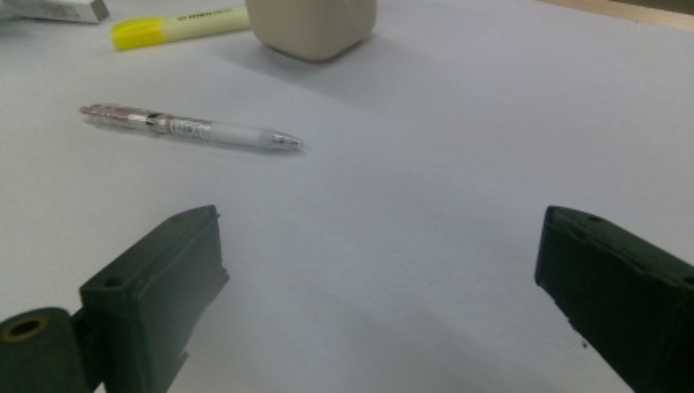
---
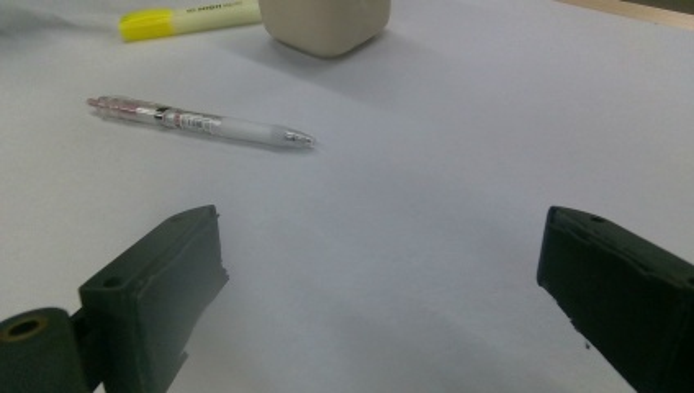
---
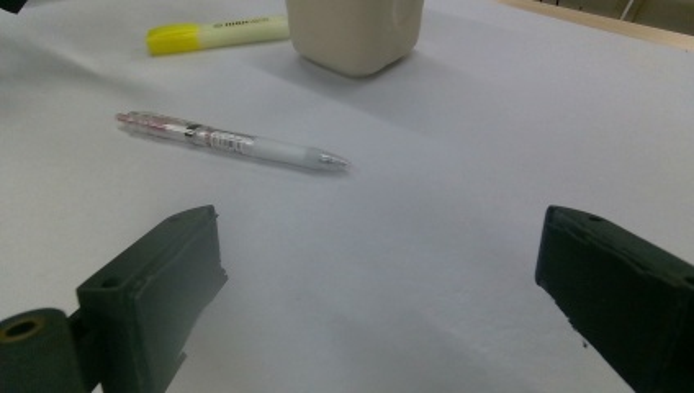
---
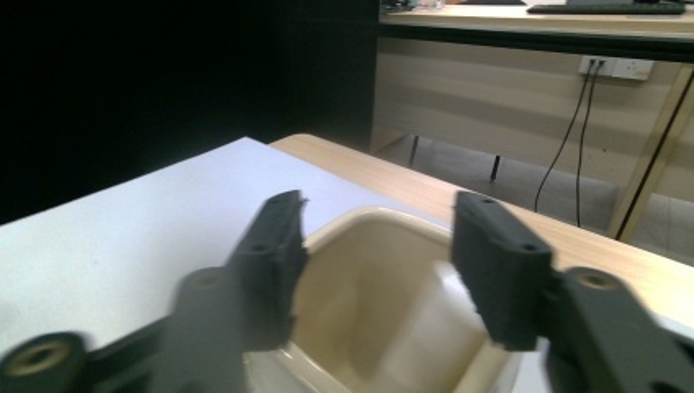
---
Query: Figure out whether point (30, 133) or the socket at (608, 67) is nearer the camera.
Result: Point (30, 133).
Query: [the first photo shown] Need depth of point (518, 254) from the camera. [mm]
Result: Roughly 150 millimetres.
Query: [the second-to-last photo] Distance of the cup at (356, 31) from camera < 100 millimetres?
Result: No.
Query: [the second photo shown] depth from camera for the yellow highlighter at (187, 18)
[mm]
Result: Roughly 288 millimetres.
